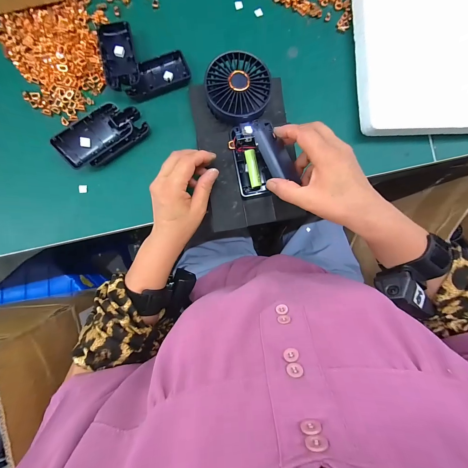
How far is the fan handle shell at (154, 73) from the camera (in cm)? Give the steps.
Edge pixels: (124, 90), (188, 67)
Physical size ≈ 9.7 cm
Apparent size = √((188 − 124)² + (90 − 67)²) = 68 px
Focal length ≈ 230 px
Depth = focal length × physical size / apparent size = 230 × 9.7 / 68 = 32.8 cm
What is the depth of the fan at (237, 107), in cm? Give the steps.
Edge pixels: (242, 51), (242, 196)
Physical size ≈ 19.7 cm
Apparent size = 196 − 51 = 145 px
Depth = focal length × physical size / apparent size = 230 × 19.7 / 145 = 31.2 cm
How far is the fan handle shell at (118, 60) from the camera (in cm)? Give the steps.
Edge pixels: (107, 23), (121, 91)
Physical size ≈ 9.3 cm
Apparent size = √((121 − 107)² + (91 − 23)²) = 69 px
Depth = focal length × physical size / apparent size = 230 × 9.3 / 69 = 31.0 cm
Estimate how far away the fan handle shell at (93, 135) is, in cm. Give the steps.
Edge pixels: (65, 159), (139, 110)
Physical size ≈ 11.7 cm
Apparent size = √((139 − 65)² + (159 − 110)²) = 89 px
Depth = focal length × physical size / apparent size = 230 × 11.7 / 89 = 30.2 cm
